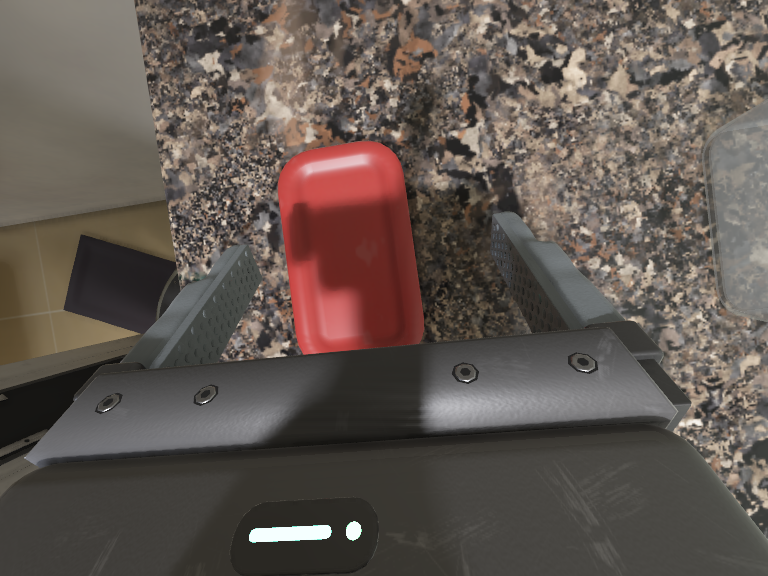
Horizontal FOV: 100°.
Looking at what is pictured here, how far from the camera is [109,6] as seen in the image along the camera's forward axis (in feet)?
1.400

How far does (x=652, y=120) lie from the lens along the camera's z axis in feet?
0.808

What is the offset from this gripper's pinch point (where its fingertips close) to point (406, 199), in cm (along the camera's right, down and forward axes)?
(2.3, -4.7, 9.0)

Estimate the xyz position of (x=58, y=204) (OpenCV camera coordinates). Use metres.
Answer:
(-1.115, -0.286, 1.107)

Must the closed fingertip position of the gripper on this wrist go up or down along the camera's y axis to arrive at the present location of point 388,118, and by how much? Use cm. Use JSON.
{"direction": "up", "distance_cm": 11.7}

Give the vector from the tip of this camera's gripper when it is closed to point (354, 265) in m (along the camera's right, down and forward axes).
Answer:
(-0.016, 0.002, 0.094)

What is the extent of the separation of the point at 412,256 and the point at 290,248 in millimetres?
93

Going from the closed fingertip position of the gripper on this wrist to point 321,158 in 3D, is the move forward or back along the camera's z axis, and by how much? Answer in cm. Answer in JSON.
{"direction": "forward", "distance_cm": 9.4}

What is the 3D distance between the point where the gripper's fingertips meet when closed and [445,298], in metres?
0.126

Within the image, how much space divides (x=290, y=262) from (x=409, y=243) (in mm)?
91

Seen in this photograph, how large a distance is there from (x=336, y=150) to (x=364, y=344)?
14.8cm

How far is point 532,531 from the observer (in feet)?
0.127

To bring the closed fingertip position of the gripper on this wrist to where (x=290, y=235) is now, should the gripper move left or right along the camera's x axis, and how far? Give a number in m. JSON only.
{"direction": "left", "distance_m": 0.064}

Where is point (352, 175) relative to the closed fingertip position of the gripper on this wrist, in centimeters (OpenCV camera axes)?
(-1.7, -6.7, 9.6)

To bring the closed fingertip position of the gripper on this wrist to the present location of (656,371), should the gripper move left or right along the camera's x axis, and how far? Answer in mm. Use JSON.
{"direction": "right", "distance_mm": 65}

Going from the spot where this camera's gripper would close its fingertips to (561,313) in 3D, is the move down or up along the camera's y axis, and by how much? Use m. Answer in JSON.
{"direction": "down", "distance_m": 0.026}

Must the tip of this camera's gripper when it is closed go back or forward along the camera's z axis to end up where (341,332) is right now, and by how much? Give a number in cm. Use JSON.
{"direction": "forward", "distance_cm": 9.4}

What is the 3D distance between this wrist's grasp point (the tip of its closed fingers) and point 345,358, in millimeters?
91

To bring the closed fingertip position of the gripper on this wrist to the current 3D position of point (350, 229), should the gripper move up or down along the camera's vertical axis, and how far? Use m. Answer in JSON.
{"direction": "up", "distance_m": 0.026}

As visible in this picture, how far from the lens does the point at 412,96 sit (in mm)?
256
